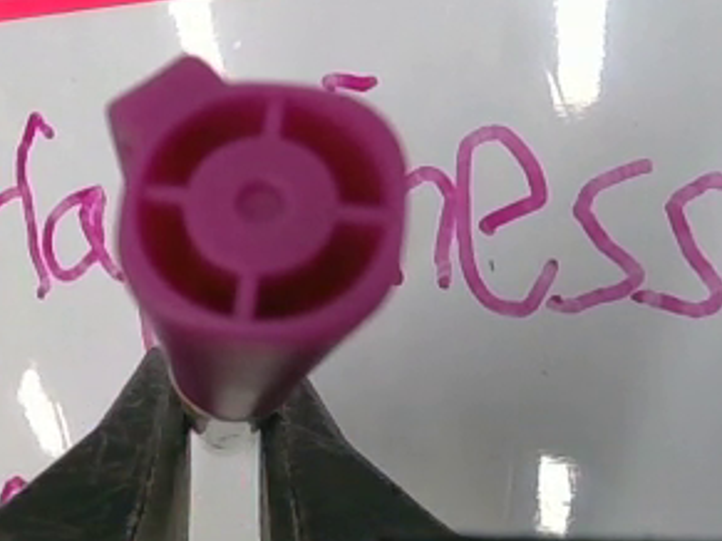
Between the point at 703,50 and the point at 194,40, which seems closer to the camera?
the point at 703,50

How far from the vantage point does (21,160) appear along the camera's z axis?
0.685ft

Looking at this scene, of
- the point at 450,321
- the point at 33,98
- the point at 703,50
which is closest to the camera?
the point at 703,50

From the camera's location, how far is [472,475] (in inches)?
7.32

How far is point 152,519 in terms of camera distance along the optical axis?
8.3 cm

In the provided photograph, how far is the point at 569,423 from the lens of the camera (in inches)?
6.99

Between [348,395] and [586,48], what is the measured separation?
0.254 ft

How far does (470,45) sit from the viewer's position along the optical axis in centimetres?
17.1

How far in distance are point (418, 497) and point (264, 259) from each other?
0.145 meters

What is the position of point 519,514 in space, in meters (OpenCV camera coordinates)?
(0.029, 0.045, 0.184)

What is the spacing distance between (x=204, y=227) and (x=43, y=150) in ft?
0.547

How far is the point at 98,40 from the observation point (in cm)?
19.7

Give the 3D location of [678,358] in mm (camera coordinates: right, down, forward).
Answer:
(52, 15, 169)

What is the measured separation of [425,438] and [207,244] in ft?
0.461

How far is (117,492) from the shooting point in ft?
0.291

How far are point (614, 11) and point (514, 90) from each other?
0.065 ft

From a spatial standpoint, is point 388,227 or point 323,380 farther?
point 323,380

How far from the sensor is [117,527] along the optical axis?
8.0cm

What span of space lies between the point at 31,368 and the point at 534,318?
0.116 meters

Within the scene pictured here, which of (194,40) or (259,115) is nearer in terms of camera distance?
(259,115)

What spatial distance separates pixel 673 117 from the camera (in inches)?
6.38

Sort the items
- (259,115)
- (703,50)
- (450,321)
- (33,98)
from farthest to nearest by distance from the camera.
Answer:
1. (33,98)
2. (450,321)
3. (703,50)
4. (259,115)

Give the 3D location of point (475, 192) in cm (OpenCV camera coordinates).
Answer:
(2.0, -1.4, 17.6)
